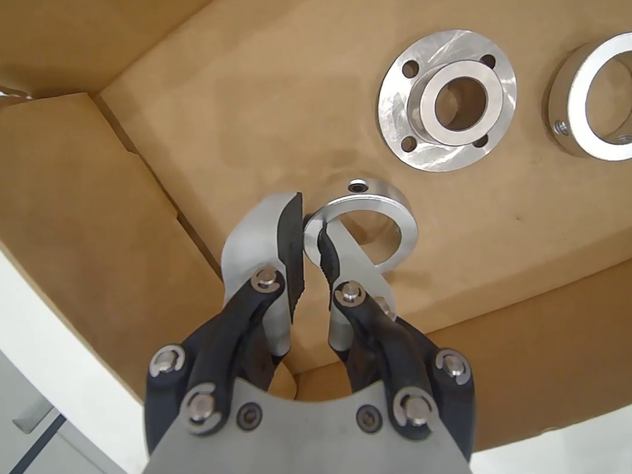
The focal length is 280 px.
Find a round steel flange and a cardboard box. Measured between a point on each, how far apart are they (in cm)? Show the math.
Round steel flange: pixel (446, 106), depth ~ 12.1 cm
Cardboard box: pixel (233, 41), depth ~ 12.3 cm
Offset across the image ~ 9.8 cm
Depth offset = 12.3 - 12.1 = 0.2 cm
Distance = sqrt(offset across the image**2 + depth offset**2) = sqrt(9.8**2 + 0.2**2) = 9.8 cm
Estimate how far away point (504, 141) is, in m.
0.124
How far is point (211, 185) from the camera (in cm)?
14.6
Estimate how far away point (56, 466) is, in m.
0.363
